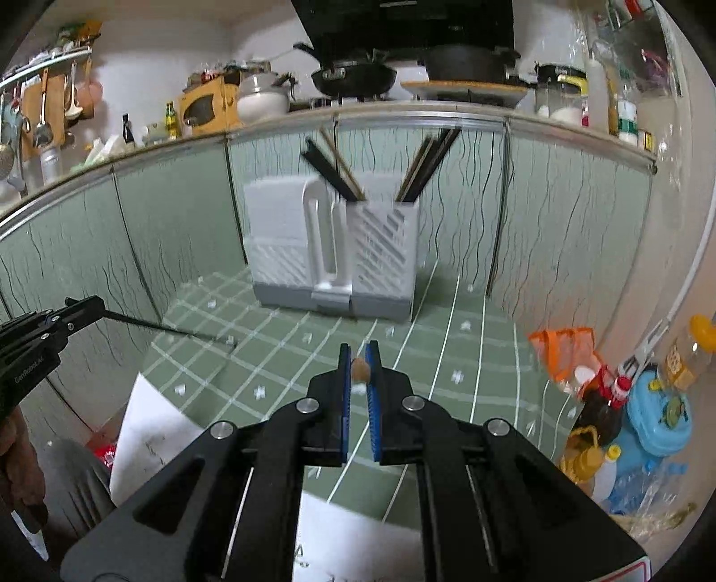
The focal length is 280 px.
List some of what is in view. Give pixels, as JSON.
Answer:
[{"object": "wooden chopstick", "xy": [360, 370]}]

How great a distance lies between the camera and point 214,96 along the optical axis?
0.91m

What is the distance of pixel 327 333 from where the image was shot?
36.0 centimetres

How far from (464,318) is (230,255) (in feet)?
3.01

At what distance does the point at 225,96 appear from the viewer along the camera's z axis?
35.67 inches

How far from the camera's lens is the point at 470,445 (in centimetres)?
6.3

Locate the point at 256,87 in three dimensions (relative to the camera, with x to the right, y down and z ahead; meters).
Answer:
(-0.328, -0.662, 0.696)

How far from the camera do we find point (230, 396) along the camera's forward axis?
269 mm

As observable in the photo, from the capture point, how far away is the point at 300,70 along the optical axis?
3.629 ft

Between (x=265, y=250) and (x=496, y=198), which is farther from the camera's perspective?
(x=496, y=198)

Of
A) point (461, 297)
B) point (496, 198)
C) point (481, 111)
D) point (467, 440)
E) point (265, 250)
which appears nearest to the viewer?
point (467, 440)

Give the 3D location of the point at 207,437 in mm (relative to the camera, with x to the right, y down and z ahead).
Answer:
(-40, 41, 59)

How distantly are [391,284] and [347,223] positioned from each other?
9.4 centimetres

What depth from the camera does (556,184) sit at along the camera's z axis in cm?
48.5

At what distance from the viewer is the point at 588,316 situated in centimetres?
58.2

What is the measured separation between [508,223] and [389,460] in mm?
670

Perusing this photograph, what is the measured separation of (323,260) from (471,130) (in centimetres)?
49.0

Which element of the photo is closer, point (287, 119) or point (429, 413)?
point (429, 413)
